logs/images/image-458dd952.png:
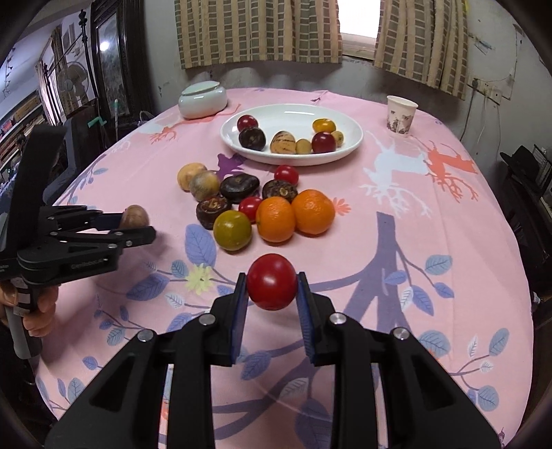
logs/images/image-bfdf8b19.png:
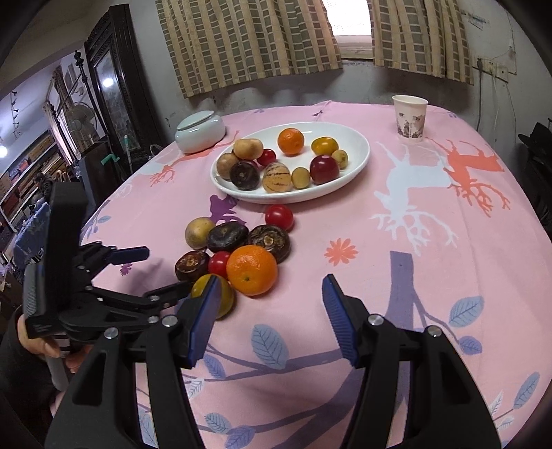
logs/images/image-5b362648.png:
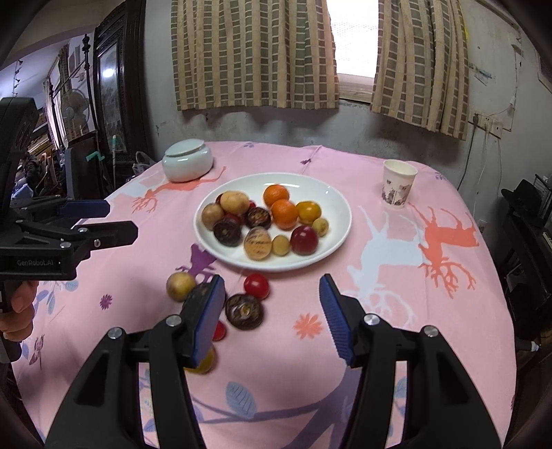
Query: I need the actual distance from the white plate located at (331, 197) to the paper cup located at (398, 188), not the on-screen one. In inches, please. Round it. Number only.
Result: 5
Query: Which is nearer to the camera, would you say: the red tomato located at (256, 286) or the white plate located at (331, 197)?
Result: red tomato
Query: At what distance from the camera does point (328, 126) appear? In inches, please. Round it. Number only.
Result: 37
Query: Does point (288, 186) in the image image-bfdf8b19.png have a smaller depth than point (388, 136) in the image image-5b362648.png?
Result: yep
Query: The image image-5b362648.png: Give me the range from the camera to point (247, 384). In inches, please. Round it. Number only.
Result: 7
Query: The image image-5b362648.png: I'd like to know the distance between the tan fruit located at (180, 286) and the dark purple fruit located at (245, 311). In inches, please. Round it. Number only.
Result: 4
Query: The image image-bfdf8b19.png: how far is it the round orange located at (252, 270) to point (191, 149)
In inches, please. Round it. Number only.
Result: 17
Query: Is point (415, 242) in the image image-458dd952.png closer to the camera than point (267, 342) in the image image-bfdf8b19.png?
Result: nope
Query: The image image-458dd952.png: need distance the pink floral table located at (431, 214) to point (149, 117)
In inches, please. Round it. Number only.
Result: 59
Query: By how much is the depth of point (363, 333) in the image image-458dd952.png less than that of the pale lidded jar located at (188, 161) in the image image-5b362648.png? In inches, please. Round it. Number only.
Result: 16
